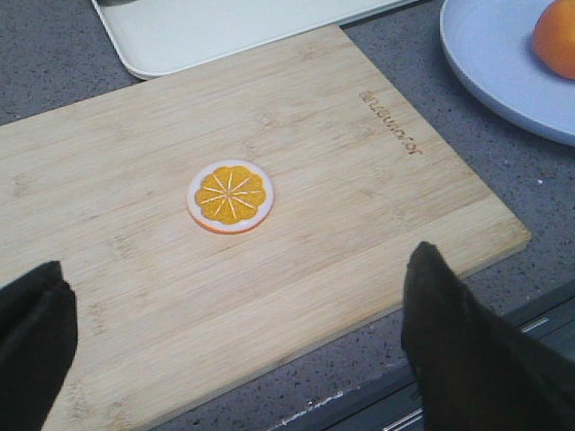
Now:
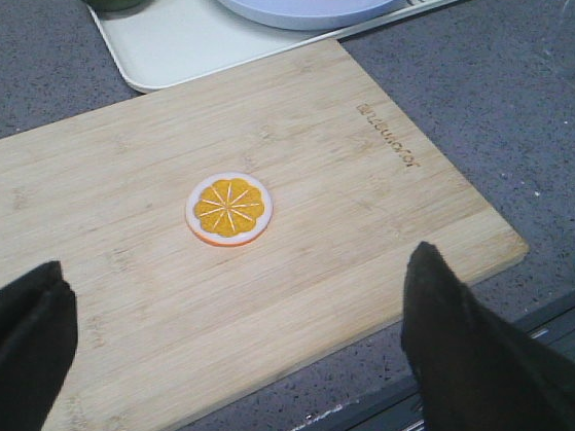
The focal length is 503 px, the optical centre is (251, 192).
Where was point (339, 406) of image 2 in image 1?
[341, 393]
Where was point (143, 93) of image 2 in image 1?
[144, 79]
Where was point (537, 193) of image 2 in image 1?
[540, 181]
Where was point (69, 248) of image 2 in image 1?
[70, 235]
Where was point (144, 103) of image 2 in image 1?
[145, 90]
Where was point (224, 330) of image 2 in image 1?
[226, 317]
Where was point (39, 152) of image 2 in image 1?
[39, 139]
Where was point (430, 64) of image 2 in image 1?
[433, 51]
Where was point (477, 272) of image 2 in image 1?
[479, 259]
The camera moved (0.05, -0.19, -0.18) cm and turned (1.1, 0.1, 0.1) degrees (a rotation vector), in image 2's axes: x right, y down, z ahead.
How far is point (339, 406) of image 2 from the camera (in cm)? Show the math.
Same point in image 1: (341, 393)
Lens distortion: small
With the camera's turn undone = (341, 393) rotated by (-1.1, -0.1, -0.1) degrees = (341, 404)
Parallax in x = 341 − 339 = 2 px, too small to triangulate
Depth by eye ≈ 26.9 cm
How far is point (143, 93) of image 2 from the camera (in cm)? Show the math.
Same point in image 1: (144, 79)
Lens distortion: small
With the camera's turn undone = (144, 79) rotated by (-1.1, -0.1, -0.1) degrees = (143, 89)
Parallax in y = 89 − 93 = -4 px, too small to triangulate
Depth by eye ≈ 42.6 cm
